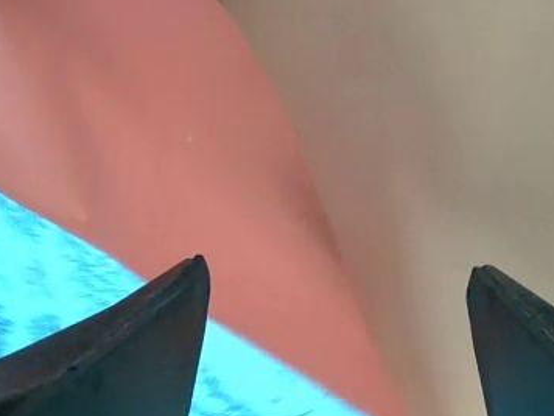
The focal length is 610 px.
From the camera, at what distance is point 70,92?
0.847ft

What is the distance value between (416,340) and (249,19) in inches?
5.79

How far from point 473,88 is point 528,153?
0.109ft

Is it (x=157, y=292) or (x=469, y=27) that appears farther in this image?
(x=469, y=27)

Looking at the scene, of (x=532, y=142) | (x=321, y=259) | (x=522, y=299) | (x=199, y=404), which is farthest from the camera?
(x=199, y=404)

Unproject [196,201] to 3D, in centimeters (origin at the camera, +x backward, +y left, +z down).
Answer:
(-25.8, 3.2, -0.3)

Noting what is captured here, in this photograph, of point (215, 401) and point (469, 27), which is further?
point (215, 401)

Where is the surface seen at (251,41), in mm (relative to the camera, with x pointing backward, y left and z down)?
(-249, 10, -67)

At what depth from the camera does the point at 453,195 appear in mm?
238

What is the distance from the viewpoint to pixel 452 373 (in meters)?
0.247

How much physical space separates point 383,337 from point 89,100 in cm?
15.4

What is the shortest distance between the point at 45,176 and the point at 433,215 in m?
0.164

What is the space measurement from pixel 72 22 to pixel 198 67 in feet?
0.165

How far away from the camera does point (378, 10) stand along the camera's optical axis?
0.236 m

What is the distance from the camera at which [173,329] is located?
0.122 meters

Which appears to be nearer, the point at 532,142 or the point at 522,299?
the point at 522,299

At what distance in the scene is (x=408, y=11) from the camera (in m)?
0.234

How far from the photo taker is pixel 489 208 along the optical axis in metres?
0.236

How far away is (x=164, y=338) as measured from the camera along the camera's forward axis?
0.116m

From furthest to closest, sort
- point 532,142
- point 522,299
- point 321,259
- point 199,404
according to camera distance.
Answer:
point 199,404
point 321,259
point 532,142
point 522,299

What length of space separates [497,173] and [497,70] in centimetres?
4.0

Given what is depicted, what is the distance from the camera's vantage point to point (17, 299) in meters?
0.285

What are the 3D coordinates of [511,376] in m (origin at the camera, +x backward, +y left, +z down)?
(-0.108, -0.043, 0.031)
